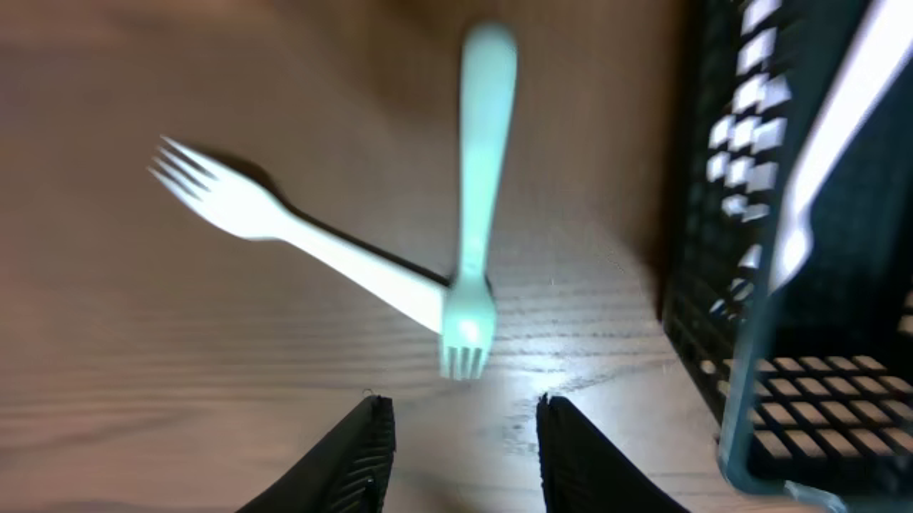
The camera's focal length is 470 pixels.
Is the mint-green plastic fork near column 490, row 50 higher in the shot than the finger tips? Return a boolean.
true
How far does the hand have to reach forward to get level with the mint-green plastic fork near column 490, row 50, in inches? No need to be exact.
5
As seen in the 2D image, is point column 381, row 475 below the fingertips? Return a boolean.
true
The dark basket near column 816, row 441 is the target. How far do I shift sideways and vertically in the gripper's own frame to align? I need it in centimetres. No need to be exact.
13 to the right / 6 down
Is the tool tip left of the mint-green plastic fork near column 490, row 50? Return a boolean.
true
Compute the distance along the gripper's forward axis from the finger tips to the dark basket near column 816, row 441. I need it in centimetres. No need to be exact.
5
